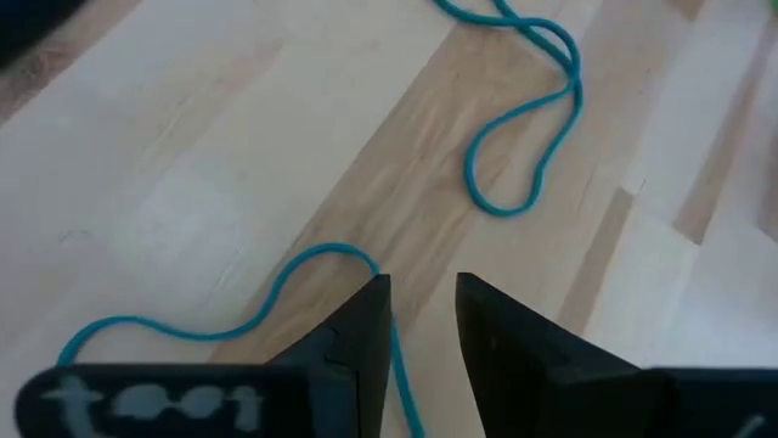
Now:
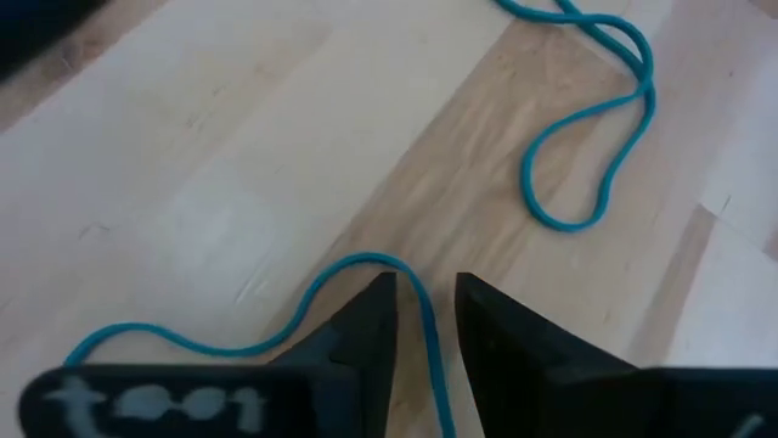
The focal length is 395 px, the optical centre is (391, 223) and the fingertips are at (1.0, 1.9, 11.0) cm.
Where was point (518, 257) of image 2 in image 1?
[463, 241]
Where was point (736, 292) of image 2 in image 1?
[648, 262]
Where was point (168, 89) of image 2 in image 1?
[135, 98]
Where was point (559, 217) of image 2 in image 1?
[498, 203]
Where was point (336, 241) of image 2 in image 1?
[301, 233]
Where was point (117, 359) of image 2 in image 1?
[107, 349]
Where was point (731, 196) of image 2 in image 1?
[646, 179]
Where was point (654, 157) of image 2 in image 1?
[582, 146]
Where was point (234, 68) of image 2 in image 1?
[197, 77]
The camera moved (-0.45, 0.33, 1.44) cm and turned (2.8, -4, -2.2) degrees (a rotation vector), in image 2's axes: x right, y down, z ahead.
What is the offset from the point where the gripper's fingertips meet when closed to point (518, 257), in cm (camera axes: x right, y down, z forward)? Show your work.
Same point in image 1: (463, 241)
Lens distortion: small
With the camera's turn undone = (463, 241) rotated by (-2.8, 4, 2.2) degrees = (491, 264)
Shift in x = 491 − 518 = -27 px
Pixels from centre = 491 − 391 = 100 px
Depth = (focal length × move right − pixels from centre × move ahead) / shift = (395 × (-0.45) − 100 × 1.44) / (-27) = (-177.75 − 144) / (-27) = -321.75 / (-27) = 11.9 cm
Right of the camera = (x − centre x) × depth / focal length = (518 − 391) × 11.9 / 395 = 3.8 cm
Down from the camera = (y − centre y) × depth / focal length = (257 − 223) × 11.9 / 395 = 1.0 cm
From the fingertips = (right, down, depth) − fingertips = (3.8, 1.0, 11.9) − (1.0, 1.9, 11.0) = (2.8, -0.9, 0.9) cm
Would closing now pinch that exact spot? maybe
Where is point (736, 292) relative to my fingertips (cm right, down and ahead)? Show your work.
Same point in image 1: (648, 262)
Lens distortion: small
With the camera's turn undone = (648, 262) rotated by (-2.8, 4, 2.2) degrees = (689, 295)
Shift in x = 689 − 736 = -47 px
Pixels from centre = 689 − 391 = 298 px
Depth = (focal length × move right − pixels from centre × move ahead) / shift = (395 × (-0.45) − 298 × 1.44) / (-47) = (-177.75 − 429.12) / (-47) = -606.87 / (-47) = 12.9 cm
Right of the camera = (x − centre x) × depth / focal length = (736 − 391) × 12.9 / 395 = 11.3 cm
Down from the camera = (y − centre y) × depth / focal length = (292 − 223) × 12.9 / 395 = 2.3 cm
From the fingertips = (right, down, depth) − fingertips = (11.3, 2.3, 12.9) − (1.0, 1.9, 11.0) = (10.3, 0.4, 1.9) cm
Would closing now pinch that exact spot? no
